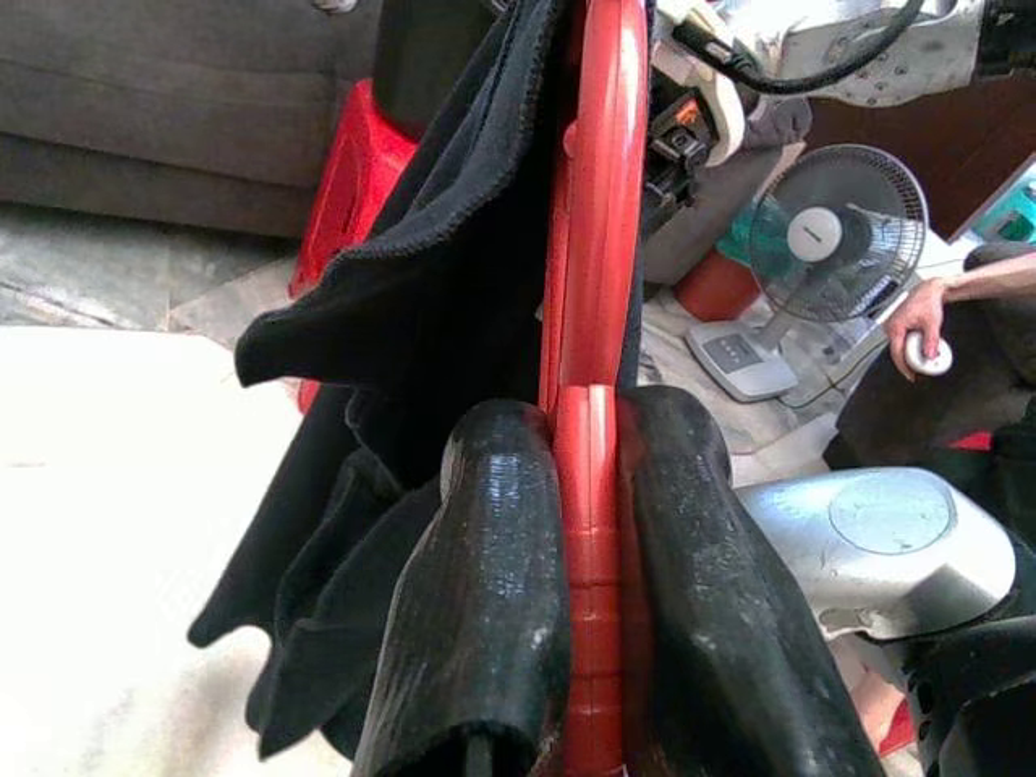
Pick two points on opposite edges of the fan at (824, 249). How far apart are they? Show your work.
True size ≈ 59.1 cm
Endpoints: (705, 369), (906, 168)
Apparent size = √((906 - 705)² + (369 - 168)²) = 284 px
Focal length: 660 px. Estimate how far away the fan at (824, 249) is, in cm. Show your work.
Depth = focal length · true size / apparent size = 660 · 59.1 / 284 = 137.3 cm
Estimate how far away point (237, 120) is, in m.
0.956
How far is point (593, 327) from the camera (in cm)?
8.4
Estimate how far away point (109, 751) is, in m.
0.658
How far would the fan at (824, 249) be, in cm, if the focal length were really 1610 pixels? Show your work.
Depth = focal length · true size / apparent size = 1610 · 59.1 / 284 = 335.0 cm
